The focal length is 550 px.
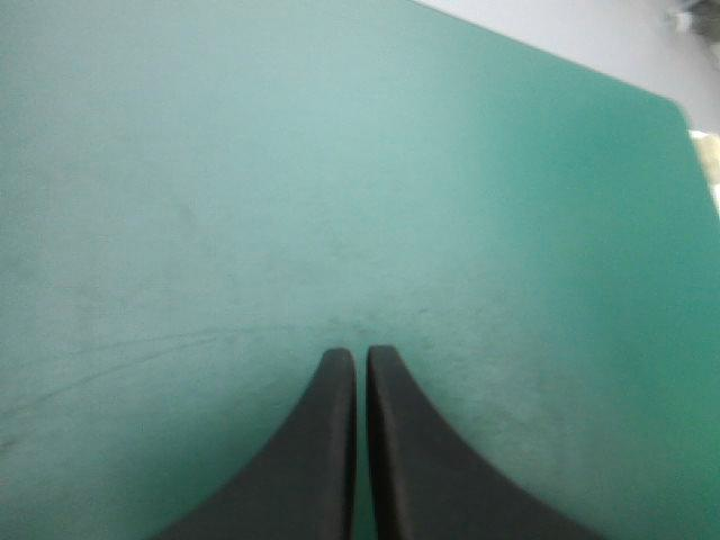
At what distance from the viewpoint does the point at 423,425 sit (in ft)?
0.277

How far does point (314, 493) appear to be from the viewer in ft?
0.219

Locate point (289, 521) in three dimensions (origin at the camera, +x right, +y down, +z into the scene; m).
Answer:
(-0.007, 0.030, 0.061)

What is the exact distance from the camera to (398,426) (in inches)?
3.31

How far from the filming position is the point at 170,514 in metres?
0.116

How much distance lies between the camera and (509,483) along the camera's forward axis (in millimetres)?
69

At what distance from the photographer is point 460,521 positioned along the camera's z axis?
0.198ft

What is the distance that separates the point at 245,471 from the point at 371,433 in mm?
34

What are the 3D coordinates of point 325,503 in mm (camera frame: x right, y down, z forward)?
(-3, 30, 65)

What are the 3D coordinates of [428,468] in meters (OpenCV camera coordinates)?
(0.009, 0.030, 0.073)

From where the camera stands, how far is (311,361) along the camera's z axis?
14.5 cm

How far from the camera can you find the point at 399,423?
8.5cm

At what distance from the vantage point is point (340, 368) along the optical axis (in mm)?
103
